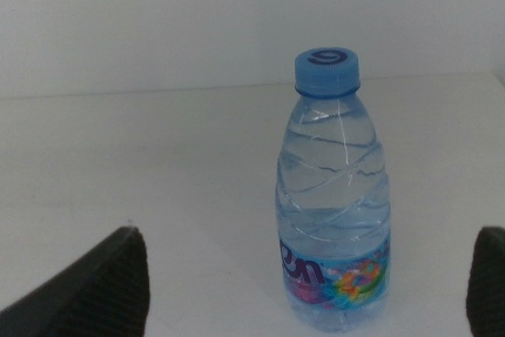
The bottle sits 14.9cm from the gripper's fingertips.
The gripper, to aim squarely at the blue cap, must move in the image up.
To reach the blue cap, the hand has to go right.
